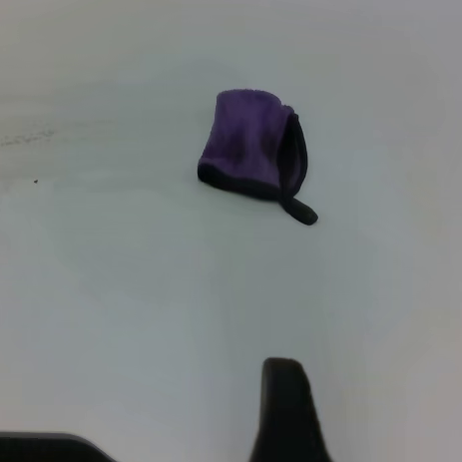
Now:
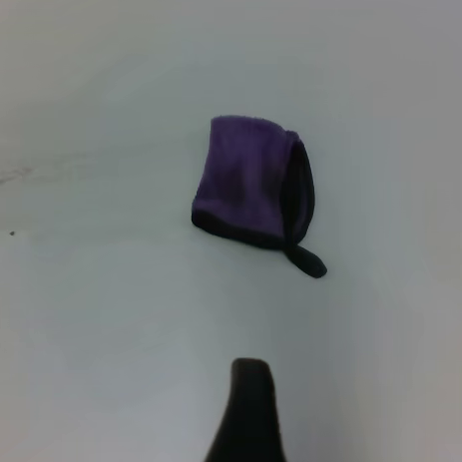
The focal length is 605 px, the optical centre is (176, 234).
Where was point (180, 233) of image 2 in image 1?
[186, 187]
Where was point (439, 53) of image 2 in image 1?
[417, 57]
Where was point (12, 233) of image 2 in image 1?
[36, 181]
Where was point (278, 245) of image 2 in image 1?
[275, 197]
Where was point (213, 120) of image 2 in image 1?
[218, 95]
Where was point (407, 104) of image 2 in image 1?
[389, 94]
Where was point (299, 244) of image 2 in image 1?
[294, 197]
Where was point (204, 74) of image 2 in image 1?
[211, 65]
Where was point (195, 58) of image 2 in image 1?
[204, 53]
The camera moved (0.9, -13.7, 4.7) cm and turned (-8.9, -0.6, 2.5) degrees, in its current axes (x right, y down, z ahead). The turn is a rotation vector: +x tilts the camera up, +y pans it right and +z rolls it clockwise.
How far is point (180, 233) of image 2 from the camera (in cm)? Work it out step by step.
Same point in image 1: (186, 187)
Lens distortion: small
With the camera's turn undone = (186, 187) rotated by (8.9, 0.6, -2.5) degrees = (188, 90)
Parallax in y = 90 - 233 = -143 px
Pixels from centre = 90 - 234 = -144 px
Depth = (focal length * move down - pixels from centre * move ahead) / parallax = (605 * (-13.7) - (-144) * 4.7) / (-143) = (-8288.5 - (-676.8)) / (-143) = -7611.7 / (-143) = 53.2 cm
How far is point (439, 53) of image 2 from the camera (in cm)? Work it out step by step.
Same point in image 1: (417, 57)
Lens distortion: small
With the camera's turn undone = (417, 57) rotated by (8.9, 0.6, -2.5) degrees = (429, -63)
Parallax in y = -63 - 53 = -116 px
Pixels from centre = -63 - 234 = -297 px
Depth = (focal length * move down - pixels from centre * move ahead) / parallax = (605 * (-13.7) - (-297) * 4.7) / (-116) = (-8288.5 - (-1395.9)) / (-116) = -6892.6 / (-116) = 59.4 cm
